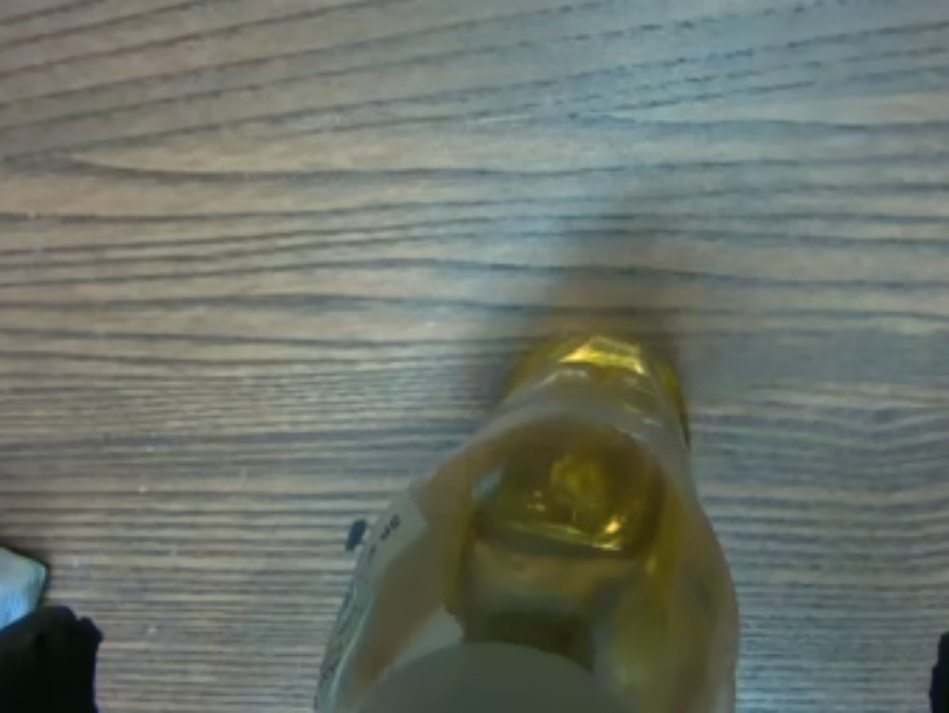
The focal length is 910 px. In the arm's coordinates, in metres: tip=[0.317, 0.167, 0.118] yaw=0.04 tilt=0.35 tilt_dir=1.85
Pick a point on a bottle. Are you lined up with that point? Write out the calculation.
Bottle: pixel (529, 669)
Spot straight below the gripper: (584, 426)
Error right in the image ≈ 0.001 m
Error up in the image ≈ 0.008 m (measured parallel to the ground, though from here the point appears below the landing spot)
Image right, in the arm's axes = (cos(yaw), sin(yaw)) = (cos(0.04), sin(0.04)) = (0.999, 0.040)
Image up, in the arm's axes = (-sin(yaw), cos(yaw)) = (-0.040, 0.999)
Move = error right × image right + error up × image up = 0.001 × (0.999, 0.040) + 0.008 × (-0.040, 0.999) = (0.001, 0.008) m
New position = tip + move = (0.317, 0.167) + (0.001, 0.008) = (0.318, 0.175) m
Length of the move = √(0.001² + 0.008²) = 0.008 m
Lined up (within 0.02 m)? 0.008 < 0.02, so yes
